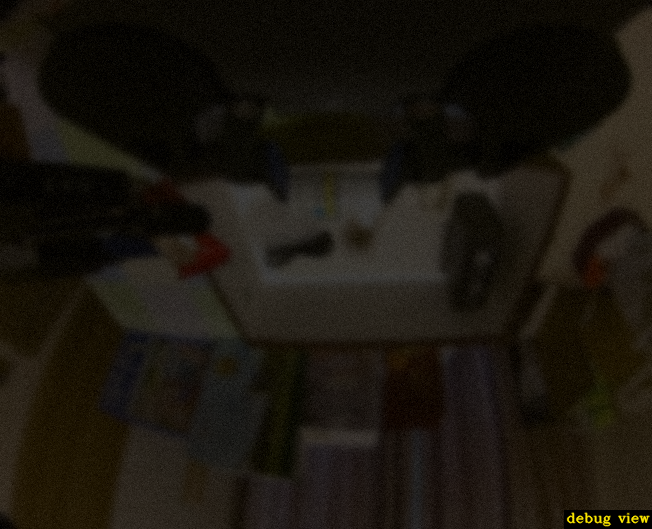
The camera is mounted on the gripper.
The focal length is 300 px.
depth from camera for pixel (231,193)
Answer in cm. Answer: 34.8
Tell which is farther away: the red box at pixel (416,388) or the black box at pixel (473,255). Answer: red box
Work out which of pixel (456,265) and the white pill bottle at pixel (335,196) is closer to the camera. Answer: white pill bottle at pixel (335,196)
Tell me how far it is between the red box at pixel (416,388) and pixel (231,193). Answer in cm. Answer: 43.4
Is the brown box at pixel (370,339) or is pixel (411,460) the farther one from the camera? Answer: pixel (411,460)
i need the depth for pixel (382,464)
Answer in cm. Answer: 115.6
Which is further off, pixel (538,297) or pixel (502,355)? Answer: pixel (502,355)
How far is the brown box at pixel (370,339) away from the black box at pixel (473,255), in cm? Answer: 16.3
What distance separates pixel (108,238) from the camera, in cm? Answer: 15.0
